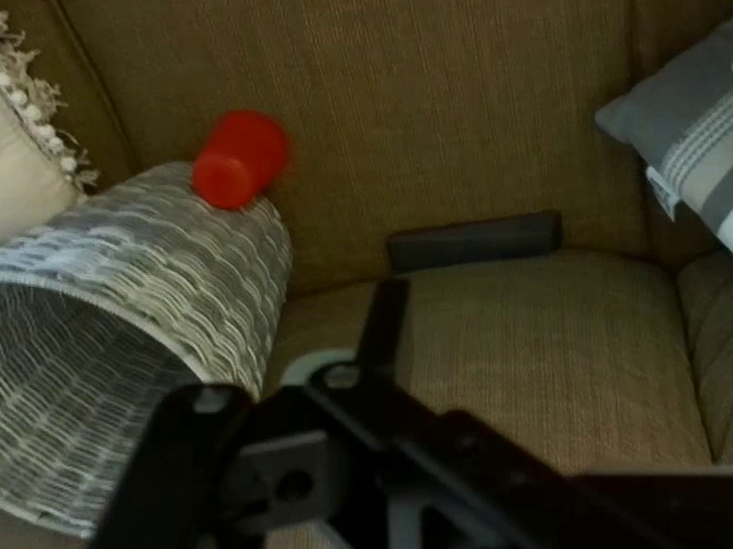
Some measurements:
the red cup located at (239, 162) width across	6.7 cm
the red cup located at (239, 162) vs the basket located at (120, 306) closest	The basket
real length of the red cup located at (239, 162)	10.3 cm
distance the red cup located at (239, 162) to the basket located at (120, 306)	19.2 cm
